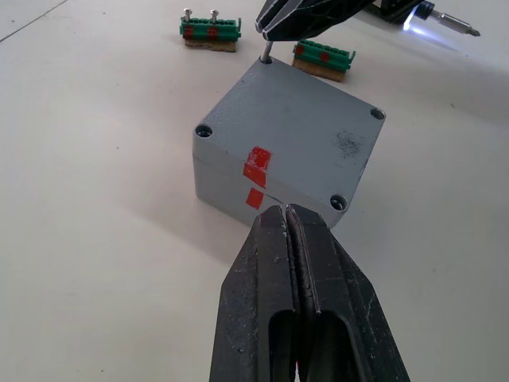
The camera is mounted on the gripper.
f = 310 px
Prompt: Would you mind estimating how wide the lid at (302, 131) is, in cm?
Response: 7.6 centimeters

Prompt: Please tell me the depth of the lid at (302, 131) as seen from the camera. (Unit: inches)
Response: 6.0 inches

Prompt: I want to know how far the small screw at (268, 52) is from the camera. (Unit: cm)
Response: 17.1 centimeters

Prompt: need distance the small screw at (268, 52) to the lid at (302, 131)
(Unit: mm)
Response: 54 millimeters

